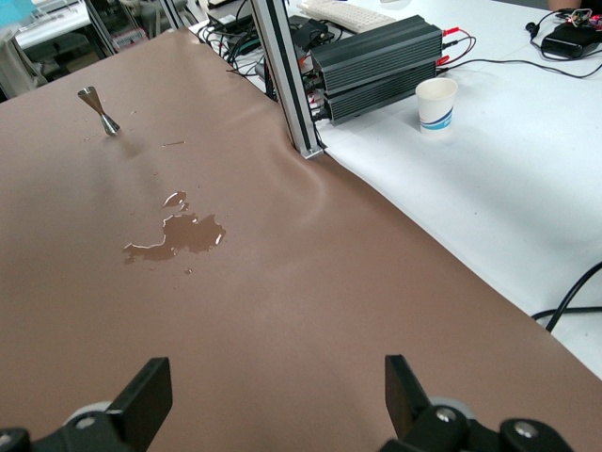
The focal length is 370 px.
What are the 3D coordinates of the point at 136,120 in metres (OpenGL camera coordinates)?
(-0.460, 0.297, -1.001)

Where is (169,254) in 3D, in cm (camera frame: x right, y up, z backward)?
(-22.4, -4.6, -61.0)

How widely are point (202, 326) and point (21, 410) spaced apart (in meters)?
0.258

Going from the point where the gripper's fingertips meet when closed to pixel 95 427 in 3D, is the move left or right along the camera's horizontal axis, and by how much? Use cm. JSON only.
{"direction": "left", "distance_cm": 4.7}

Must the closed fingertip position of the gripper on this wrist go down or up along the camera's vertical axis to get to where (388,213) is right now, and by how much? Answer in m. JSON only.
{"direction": "up", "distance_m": 0.081}

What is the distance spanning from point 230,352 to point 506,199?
1.469 feet

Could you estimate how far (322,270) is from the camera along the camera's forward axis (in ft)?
1.690

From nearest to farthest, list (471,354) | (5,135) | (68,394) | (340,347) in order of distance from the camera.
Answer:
(471,354), (340,347), (68,394), (5,135)

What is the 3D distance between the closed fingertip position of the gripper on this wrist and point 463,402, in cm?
28.9

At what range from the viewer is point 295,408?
400mm

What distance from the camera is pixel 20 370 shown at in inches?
20.54

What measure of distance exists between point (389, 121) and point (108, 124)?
73.4 cm

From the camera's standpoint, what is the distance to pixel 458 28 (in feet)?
2.810

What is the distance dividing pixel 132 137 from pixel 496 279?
887 millimetres

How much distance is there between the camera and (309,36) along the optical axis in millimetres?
1052

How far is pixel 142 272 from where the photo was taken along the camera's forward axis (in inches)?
23.52

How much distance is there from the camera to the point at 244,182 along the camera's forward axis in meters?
0.696

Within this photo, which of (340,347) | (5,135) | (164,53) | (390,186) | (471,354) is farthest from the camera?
(164,53)

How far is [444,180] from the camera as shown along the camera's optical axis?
59.2 centimetres

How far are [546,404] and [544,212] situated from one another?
269mm

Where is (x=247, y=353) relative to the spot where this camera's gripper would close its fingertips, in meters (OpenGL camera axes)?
(-0.059, -0.099, -0.294)

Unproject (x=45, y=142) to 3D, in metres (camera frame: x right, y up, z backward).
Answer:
(-0.751, 0.247, -1.050)

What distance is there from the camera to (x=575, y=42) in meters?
0.726

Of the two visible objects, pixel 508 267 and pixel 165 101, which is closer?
pixel 508 267

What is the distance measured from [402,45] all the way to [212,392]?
67.4 cm

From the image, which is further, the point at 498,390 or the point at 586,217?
the point at 586,217

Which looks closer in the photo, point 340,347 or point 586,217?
point 340,347
